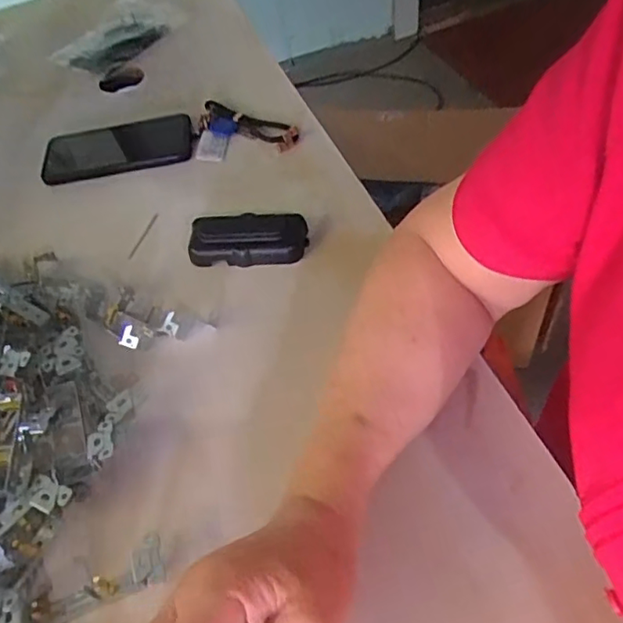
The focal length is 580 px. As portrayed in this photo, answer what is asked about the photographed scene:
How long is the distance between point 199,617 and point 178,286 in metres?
0.32

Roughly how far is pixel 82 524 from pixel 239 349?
0.560 ft

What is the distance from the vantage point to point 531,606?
0.33m

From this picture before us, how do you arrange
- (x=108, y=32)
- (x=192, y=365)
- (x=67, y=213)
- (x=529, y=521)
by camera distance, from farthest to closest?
(x=108, y=32)
(x=67, y=213)
(x=192, y=365)
(x=529, y=521)

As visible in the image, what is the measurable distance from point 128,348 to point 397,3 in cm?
246.2

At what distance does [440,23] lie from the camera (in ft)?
7.54

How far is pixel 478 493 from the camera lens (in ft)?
1.26

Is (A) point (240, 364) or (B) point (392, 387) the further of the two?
(A) point (240, 364)

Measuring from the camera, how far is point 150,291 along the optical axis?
51.7 cm

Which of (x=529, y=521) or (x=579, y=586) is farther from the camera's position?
(x=529, y=521)

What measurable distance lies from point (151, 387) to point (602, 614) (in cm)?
33.2

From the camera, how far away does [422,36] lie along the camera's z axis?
7.625 ft

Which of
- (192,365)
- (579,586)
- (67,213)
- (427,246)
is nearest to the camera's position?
(579,586)

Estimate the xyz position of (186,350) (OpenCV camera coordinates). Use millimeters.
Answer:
(-102, 32, 470)

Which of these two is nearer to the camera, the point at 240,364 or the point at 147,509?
the point at 147,509

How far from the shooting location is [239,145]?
639 mm

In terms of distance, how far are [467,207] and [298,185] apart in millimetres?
267

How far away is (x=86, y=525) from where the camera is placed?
39.2cm

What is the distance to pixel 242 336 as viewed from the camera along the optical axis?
484 millimetres

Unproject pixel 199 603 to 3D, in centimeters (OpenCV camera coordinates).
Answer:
(-5.0, 13.1, 25.8)

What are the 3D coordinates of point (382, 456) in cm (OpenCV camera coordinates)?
(4.3, 8.8, 35.1)

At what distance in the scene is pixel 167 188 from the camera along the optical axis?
2.008ft

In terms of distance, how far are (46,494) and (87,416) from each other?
0.07 meters
